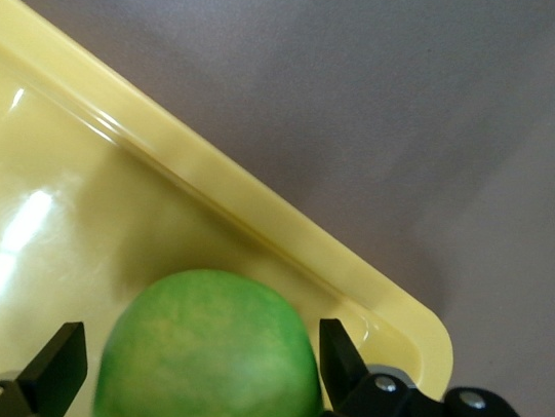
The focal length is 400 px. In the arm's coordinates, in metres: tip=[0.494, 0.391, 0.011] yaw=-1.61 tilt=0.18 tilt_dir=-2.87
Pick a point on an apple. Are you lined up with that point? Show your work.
Apple: at (206, 352)
Where the gripper would land: (202, 315)
Offset right in the picture ≈ 0.001 m
Offset up in the picture ≈ 0.024 m (measured in the arm's xy plane; from this camera angle, the point appears below the landing spot)
Picture right, in the arm's axes = (cos(yaw), sin(yaw)) = (cos(-1.61), sin(-1.61)) = (-0.039, -0.999)
Picture up, in the arm's axes = (-sin(yaw), cos(yaw)) = (0.999, -0.039)
Move = offset right · picture right + offset up · picture up = 0.001 · (-0.039, -0.999) + 0.024 · (0.999, -0.039) = (0.024, -0.002) m
Target = tip + move = (0.494, 0.391) + (0.024, -0.002) = (0.518, 0.389) m
Length of the move = √(0.024² + (-0.002)²) = 0.024 m
Lined up (within 0.02 m)? 0.024 ≥ 0.02, so no
